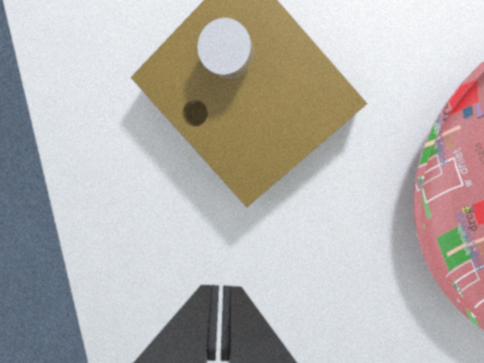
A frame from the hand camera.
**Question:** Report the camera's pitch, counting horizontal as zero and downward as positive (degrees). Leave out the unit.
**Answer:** 80

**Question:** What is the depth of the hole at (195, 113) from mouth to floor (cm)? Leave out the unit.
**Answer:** 2.0

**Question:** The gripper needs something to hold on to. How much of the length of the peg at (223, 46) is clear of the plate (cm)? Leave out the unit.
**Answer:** 2.8

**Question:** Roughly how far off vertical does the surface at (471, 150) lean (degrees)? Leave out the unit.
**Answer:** 90

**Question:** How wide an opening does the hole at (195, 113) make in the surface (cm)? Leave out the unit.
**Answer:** 1.9

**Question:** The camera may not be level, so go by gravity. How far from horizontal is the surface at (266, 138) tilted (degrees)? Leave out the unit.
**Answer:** 0

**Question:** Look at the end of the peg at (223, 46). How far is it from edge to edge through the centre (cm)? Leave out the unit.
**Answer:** 3.4

